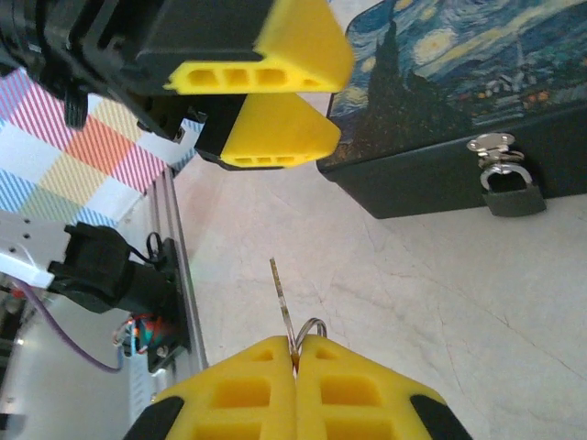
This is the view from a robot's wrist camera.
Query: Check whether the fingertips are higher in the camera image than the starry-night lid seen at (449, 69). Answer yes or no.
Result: No.
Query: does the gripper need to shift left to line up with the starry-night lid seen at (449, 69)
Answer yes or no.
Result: no
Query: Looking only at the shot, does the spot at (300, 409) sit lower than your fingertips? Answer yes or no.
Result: Yes.
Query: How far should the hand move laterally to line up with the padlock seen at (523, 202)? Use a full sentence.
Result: The TCP must translate sideways to align with the padlock seen at (523, 202), by 14.6 cm right.
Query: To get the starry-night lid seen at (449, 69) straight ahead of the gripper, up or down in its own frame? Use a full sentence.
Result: For pointing at the starry-night lid seen at (449, 69), the required vertical shift in the end effector's frame is up.
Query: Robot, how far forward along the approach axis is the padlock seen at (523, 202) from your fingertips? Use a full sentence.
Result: Only counting the approach direction, the padlock seen at (523, 202) is forward of the fingertip plane by 14.1 cm.
